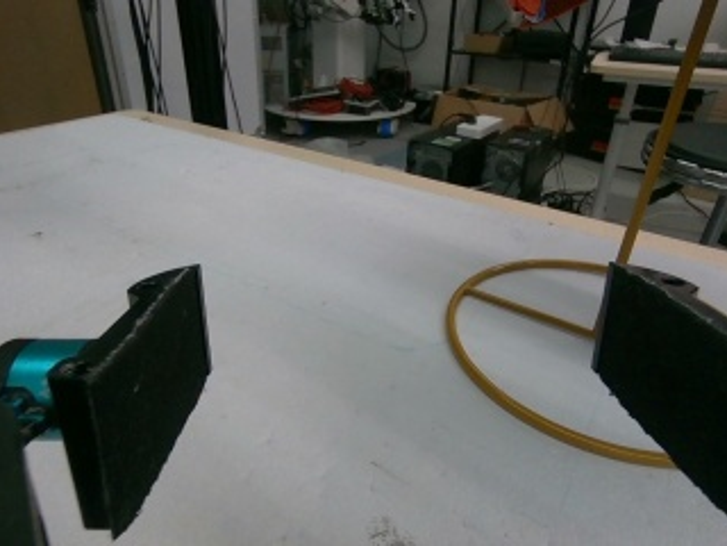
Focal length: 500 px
Who is nearer to the camera, the spot at pixel (475, 233) or the stand near (666, 126)? The stand near (666, 126)
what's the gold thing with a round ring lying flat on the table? it looks like the base of a metal stand, with an upright rod rising from it.
Can you tell how far the spot at pixel (696, 276) is from the camera? [inches] ~12.7 inches
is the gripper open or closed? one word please open
Please compute the straight-line distance between the spot at pixel (246, 119) and the spot at pixel (69, 426). [inches] ~100.9 inches
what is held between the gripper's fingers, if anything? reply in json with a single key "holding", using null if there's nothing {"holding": null}
